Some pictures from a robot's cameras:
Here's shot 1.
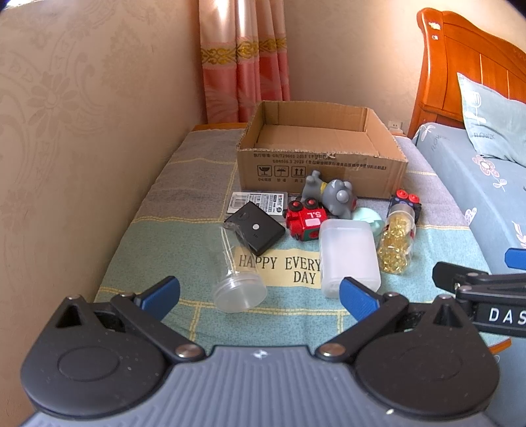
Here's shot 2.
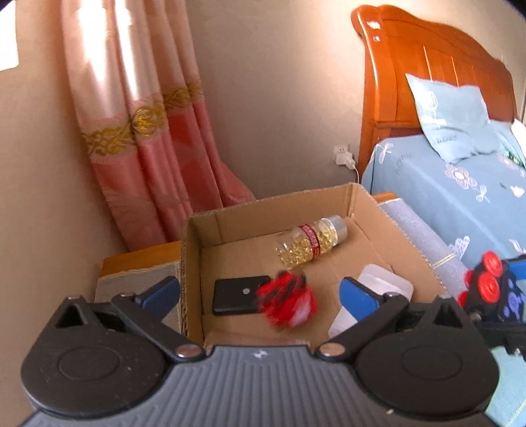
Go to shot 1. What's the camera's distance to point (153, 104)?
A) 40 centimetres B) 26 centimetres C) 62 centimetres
A
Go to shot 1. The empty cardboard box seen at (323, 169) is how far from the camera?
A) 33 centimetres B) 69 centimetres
A
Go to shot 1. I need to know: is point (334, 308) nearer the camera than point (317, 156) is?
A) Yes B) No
A
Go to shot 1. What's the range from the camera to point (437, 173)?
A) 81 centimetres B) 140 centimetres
A
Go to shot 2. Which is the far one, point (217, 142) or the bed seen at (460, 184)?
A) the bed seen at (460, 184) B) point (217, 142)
B
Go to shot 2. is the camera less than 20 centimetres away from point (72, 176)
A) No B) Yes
A
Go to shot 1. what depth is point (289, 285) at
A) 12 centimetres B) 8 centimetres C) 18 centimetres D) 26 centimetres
D
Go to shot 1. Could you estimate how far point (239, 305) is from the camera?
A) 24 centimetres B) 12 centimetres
A
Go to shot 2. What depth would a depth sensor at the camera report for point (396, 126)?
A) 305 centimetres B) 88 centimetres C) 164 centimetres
B
